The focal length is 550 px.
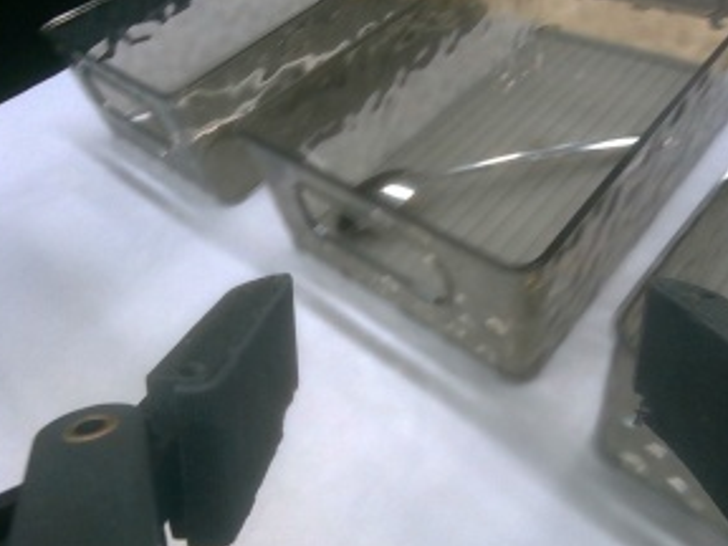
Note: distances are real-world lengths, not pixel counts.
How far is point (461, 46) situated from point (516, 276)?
0.221m

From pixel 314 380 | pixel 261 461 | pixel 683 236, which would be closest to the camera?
pixel 261 461

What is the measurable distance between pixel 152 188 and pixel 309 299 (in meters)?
0.152

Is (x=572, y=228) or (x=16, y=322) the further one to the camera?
(x=16, y=322)

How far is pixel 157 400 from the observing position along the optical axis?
0.069 metres

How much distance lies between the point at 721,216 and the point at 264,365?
0.603 feet

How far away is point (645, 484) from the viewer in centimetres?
18.7

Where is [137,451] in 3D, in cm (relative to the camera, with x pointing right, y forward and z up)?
(-2.5, 6.3, -2.0)

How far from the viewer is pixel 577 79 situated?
0.344 m

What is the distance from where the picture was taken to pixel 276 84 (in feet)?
1.030

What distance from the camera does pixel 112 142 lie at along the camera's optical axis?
40.6 cm

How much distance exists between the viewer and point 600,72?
0.344 metres

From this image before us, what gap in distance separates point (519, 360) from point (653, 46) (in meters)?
0.262

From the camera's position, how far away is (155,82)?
42.3cm

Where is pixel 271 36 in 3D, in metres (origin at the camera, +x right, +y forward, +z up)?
(-0.048, 0.299, 0.126)

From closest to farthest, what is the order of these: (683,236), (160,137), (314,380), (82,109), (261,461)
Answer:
(261,461) < (683,236) < (314,380) < (160,137) < (82,109)

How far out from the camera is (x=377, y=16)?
1.123 ft

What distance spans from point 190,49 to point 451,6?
217mm

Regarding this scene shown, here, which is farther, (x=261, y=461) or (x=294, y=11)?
(x=294, y=11)

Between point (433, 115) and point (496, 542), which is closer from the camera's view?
point (496, 542)

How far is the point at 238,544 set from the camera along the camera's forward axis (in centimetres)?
20.8

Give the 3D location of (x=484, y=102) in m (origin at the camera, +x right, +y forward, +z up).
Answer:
(0.078, 0.348, 0.110)

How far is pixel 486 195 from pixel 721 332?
227 mm
